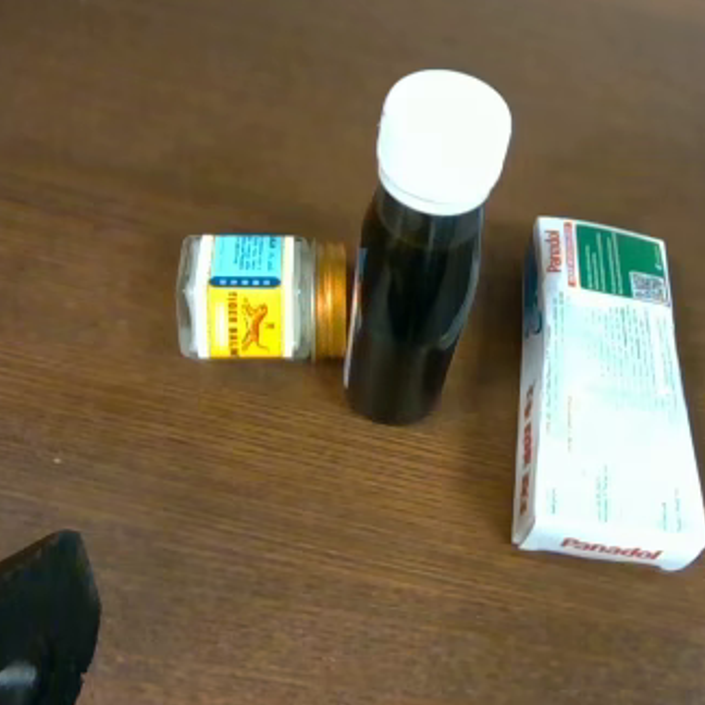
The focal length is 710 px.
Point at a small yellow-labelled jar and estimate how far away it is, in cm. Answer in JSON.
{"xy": [260, 281], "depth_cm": 21.2}
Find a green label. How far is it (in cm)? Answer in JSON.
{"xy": [623, 270], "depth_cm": 25.6}
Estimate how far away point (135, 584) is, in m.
0.192
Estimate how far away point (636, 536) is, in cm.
20.0
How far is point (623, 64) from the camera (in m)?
0.398
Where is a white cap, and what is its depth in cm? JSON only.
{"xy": [444, 127], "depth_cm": 16.0}
